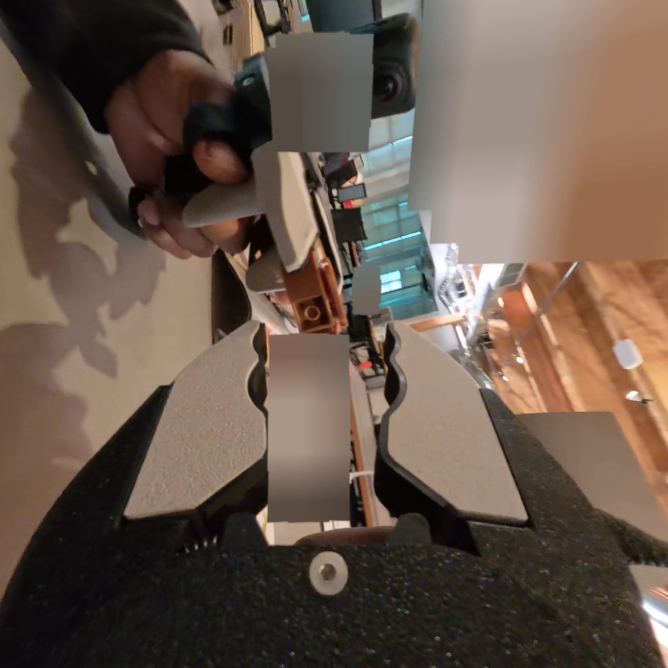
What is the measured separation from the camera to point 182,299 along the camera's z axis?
26.2 cm

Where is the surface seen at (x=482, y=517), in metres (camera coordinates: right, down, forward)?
(0.028, 0.035, 0.061)

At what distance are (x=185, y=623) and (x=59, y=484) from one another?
0.141 metres

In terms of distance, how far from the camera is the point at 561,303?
4590 millimetres

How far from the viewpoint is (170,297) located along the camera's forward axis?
249 mm

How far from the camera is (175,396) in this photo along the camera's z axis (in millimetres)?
86

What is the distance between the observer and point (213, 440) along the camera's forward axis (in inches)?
2.90

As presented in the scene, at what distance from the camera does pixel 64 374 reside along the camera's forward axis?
0.154 meters

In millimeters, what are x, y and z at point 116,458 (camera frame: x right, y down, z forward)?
(-47, 27, 68)

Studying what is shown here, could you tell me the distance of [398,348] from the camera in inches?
4.29

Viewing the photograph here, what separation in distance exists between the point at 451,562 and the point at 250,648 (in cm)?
3.1

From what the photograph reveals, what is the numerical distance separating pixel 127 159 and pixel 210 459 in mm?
221

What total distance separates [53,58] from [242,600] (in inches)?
10.63

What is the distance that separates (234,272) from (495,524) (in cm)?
30.2

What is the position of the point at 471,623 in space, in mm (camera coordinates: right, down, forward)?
(19, 40, 44)

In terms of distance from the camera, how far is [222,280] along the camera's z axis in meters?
0.339

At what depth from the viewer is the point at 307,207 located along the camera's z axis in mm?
141

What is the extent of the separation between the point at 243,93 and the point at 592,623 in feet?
0.663
